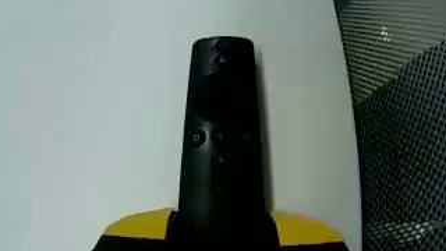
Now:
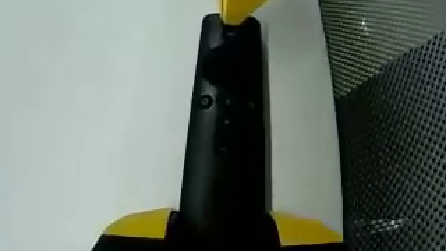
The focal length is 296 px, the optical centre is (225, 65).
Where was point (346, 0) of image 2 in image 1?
[365, 9]
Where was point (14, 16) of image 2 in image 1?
[28, 33]
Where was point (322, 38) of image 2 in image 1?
[341, 49]
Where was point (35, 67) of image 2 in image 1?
[49, 85]
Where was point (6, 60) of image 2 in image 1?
[20, 78]
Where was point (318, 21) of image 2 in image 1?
[336, 32]
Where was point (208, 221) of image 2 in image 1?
on the gripper
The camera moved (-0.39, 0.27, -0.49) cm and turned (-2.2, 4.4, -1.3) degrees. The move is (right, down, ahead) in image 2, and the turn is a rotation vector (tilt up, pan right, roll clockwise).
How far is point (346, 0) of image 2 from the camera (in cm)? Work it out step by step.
Match in image 1: (365, 9)
Lens distortion: too large to triangulate
Depth by eye ≈ 22.7 cm
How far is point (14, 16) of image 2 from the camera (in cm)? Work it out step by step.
Match in image 1: (28, 33)
Lens distortion: too large to triangulate
Depth by eye ≈ 19.8 cm
